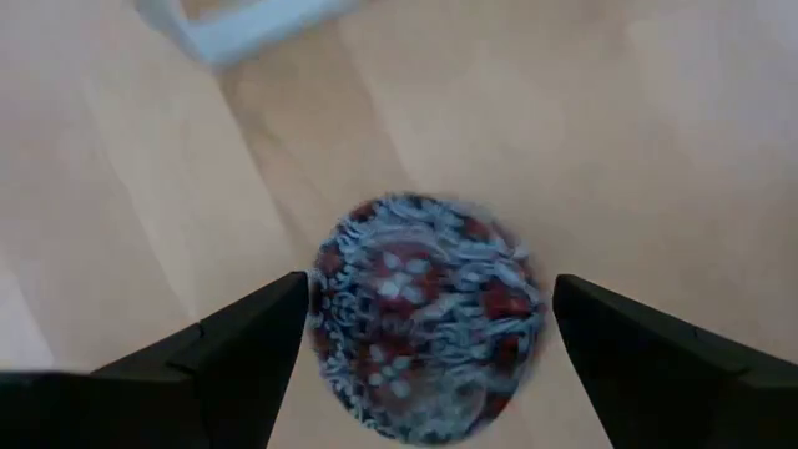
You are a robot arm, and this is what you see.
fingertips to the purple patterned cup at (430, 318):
0.9 cm.
